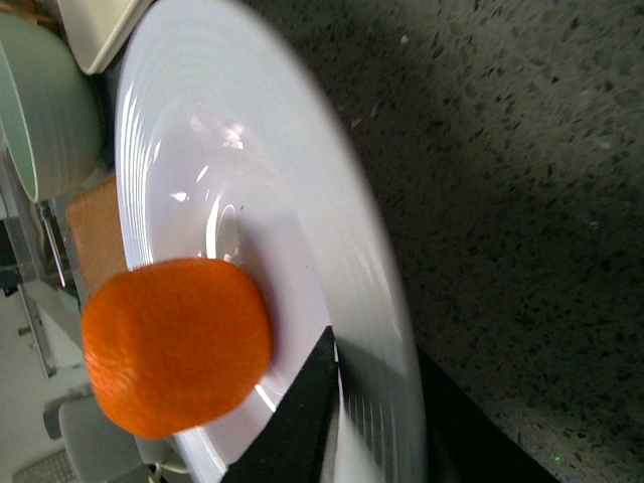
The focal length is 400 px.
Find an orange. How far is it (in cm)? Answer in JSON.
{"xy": [177, 329], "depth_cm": 13.2}
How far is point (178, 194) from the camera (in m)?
0.180
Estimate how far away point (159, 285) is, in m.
0.140
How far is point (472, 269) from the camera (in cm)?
10.6
